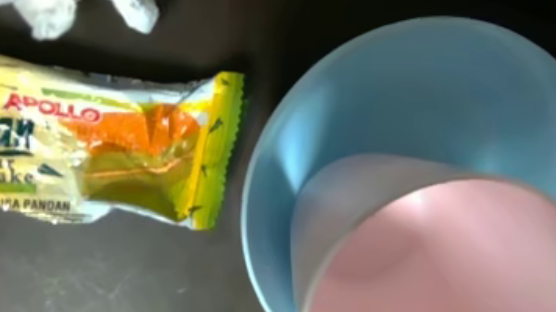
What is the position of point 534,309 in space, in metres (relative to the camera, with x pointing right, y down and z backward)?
(0.073, 0.044, -0.143)

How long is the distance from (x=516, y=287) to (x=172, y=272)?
125 mm

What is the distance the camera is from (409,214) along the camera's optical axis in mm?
193

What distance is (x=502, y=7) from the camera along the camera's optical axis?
8.14 inches

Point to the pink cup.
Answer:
[474,308]

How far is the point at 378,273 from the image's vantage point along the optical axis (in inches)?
7.72

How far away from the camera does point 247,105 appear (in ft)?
0.65

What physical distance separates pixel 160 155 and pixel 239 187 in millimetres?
36

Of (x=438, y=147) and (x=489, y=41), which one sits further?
(x=438, y=147)

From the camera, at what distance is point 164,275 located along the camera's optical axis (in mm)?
202

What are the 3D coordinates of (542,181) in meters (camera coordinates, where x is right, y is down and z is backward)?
(0.092, 0.009, -0.178)

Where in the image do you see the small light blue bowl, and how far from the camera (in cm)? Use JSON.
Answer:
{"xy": [427, 105], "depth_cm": 17.6}

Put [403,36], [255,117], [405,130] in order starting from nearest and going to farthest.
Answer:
1. [403,36]
2. [405,130]
3. [255,117]

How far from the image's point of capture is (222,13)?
0.629 feet

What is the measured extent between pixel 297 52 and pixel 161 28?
52 mm

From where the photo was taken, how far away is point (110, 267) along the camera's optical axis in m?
0.20

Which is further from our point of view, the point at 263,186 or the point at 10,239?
the point at 10,239

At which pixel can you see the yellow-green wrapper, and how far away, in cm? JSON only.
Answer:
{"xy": [38, 141], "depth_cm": 17.6}

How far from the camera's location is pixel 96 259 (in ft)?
0.65
